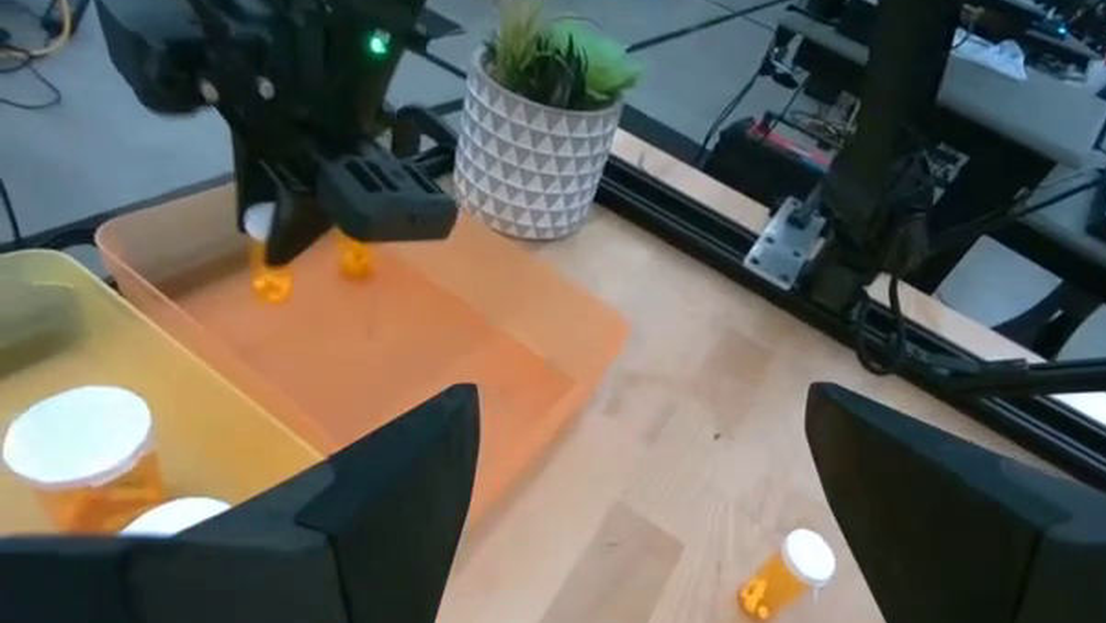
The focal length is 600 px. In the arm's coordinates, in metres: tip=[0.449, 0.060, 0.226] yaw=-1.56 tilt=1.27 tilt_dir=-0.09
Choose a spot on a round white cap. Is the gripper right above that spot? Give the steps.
Round white cap: at (79, 438)
Where the gripper would land: below the picture
Offset right in the picture: about -0.171 m
Offset up in the picture: about 0.076 m
Picture right, in the arm's axes = (cos(yaw), sin(yaw)) = (cos(-1.56), sin(-1.56)) = (0.011, -1.000)
Picture up, in the arm's axes = (-sin(yaw), cos(yaw)) = (1.000, 0.011)
Move = offset right * picture right + offset up * picture up = -0.171 * (0.011, -1.000) + 0.076 * (1.000, 0.011) = (0.074, 0.172) m
Goal = tip + move = (0.449, 0.060) + (0.074, 0.172) = (0.523, 0.232) m
Length of the move = sqrt(0.074^2 + 0.172^2) = 0.187 m
Lined up (within 0.02 m)? 0.187 >= 0.02, so no
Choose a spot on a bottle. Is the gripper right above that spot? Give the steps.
Bottle: at (794, 572)
Where the gripper would land: below the picture
Offset right in the picture: about 0.147 m
Offset up in the picture: about 0.075 m
Picture right, in the arm's axes = (cos(yaw), sin(yaw)) = (cos(-1.56), sin(-1.56)) = (0.011, -1.000)
Picture up, in the arm's axes = (-sin(yaw), cos(yaw)) = (1.000, 0.011)
Move = offset right * picture right + offset up * picture up = 0.147 * (0.011, -1.000) + 0.075 * (1.000, 0.011) = (0.077, -0.146) m
Goal = tip + move = (0.449, 0.060) + (0.077, -0.146) = (0.526, -0.086) m
Length of the move = sqrt(0.077^2 + (-0.146)^2) = 0.165 m
Lined up (within 0.02 m)? 0.165 >= 0.02, so no
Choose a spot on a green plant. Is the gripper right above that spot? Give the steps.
Green plant: at (557, 63)
Where the gripper would land: below the picture
Offset right in the picture: about -0.021 m
Offset up in the picture: about 0.386 m
Picture right, in the arm's axes = (cos(yaw), sin(yaw)) = (cos(-1.56), sin(-1.56)) = (0.011, -1.000)
Picture up, in the arm's axes = (-sin(yaw), cos(yaw)) = (1.000, 0.011)
Move = offset right * picture right + offset up * picture up = -0.021 * (0.011, -1.000) + 0.386 * (1.000, 0.011) = (0.386, 0.025) m
Goal = tip + move = (0.449, 0.060) + (0.386, 0.025) = (0.835, 0.085) m
Length of the move = sqrt(0.386^2 + 0.025^2) = 0.387 m
Lined up (within 0.02 m)? 0.387 >= 0.02, so no
